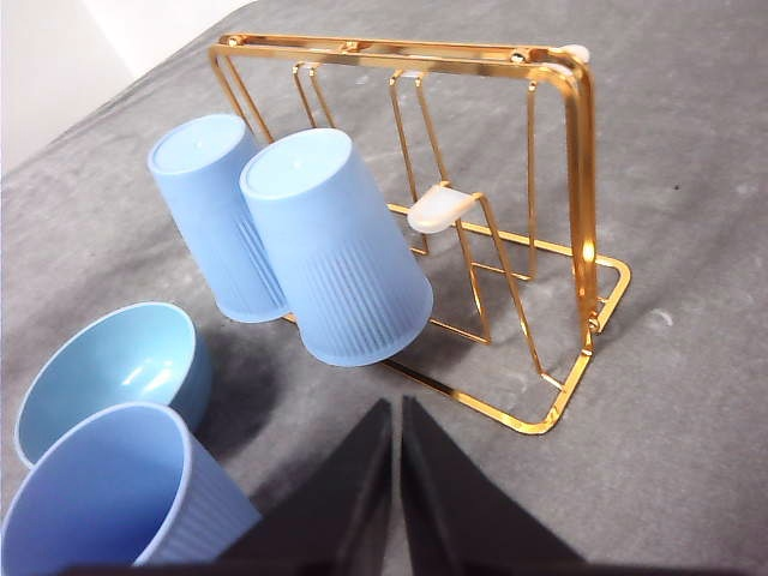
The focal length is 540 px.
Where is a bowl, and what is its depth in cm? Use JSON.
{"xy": [142, 353], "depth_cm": 37.7}
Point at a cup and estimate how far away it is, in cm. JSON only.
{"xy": [355, 287], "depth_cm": 26.7}
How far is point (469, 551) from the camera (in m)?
0.07
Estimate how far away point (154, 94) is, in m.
0.79
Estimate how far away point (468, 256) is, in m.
0.29
